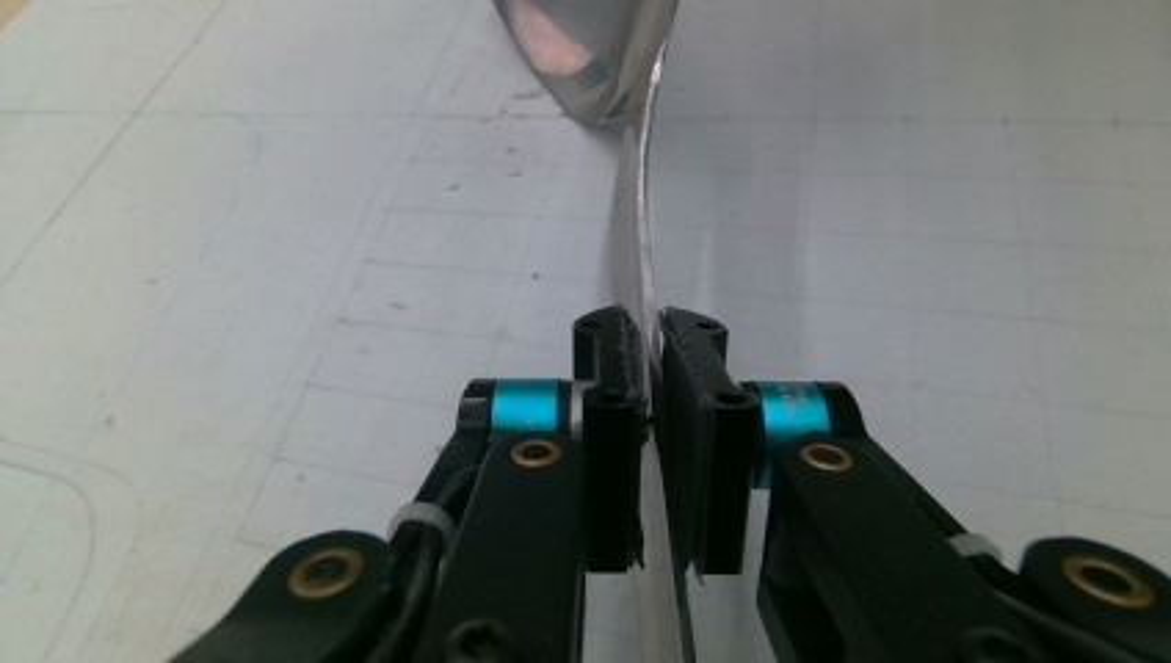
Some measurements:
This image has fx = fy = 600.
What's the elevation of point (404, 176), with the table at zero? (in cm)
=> 0.0 centimetres
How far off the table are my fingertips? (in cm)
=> 2.5 centimetres
